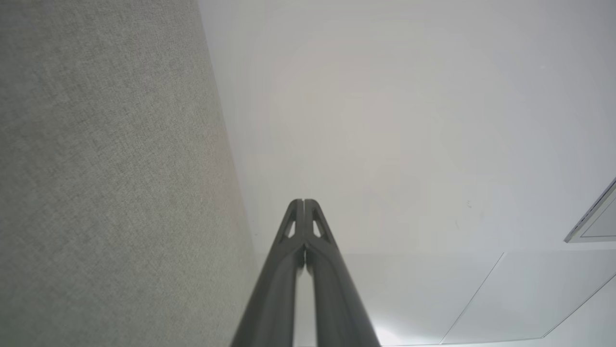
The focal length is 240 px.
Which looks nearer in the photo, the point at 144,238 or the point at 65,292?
the point at 65,292

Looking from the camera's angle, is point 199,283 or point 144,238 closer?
point 144,238

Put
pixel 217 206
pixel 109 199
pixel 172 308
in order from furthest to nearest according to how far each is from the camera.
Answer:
pixel 217 206 → pixel 172 308 → pixel 109 199

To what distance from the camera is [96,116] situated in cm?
14.1

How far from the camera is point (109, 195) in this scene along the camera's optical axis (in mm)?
151

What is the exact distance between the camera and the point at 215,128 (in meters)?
0.34

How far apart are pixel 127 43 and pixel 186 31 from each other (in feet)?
0.38

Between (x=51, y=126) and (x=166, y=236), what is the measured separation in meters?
0.12

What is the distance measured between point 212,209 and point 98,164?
17.9 cm

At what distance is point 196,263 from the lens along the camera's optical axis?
0.859 ft

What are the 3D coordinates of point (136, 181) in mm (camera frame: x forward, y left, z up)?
(175, 130, 2)

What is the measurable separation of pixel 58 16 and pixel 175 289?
21.7cm

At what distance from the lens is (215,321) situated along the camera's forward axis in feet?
1.01

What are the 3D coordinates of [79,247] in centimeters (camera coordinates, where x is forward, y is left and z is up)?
(13.1, 13.3, -3.7)

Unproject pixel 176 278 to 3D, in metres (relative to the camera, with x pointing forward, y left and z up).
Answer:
(0.221, 0.125, -0.090)

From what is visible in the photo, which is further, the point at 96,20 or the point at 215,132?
the point at 215,132

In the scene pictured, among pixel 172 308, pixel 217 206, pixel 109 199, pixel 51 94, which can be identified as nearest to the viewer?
pixel 51 94

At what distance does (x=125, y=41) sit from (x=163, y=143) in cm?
8.1

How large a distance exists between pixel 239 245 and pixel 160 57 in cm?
32.1

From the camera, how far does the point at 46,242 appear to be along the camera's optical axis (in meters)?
0.11

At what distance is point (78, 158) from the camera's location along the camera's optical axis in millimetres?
130

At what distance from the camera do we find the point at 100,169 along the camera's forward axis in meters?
0.14

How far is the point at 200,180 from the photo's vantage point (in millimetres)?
284
